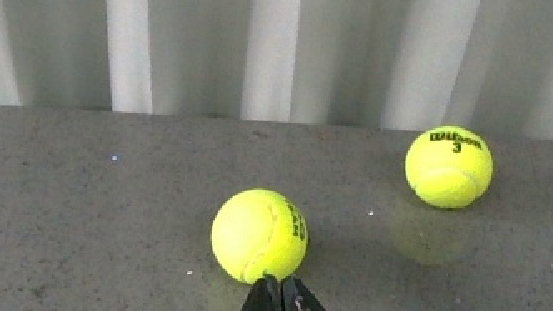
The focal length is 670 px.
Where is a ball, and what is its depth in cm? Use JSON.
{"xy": [260, 236], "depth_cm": 44.3}
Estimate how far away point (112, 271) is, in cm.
47.9
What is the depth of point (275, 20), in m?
0.61
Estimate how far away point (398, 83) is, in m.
0.65
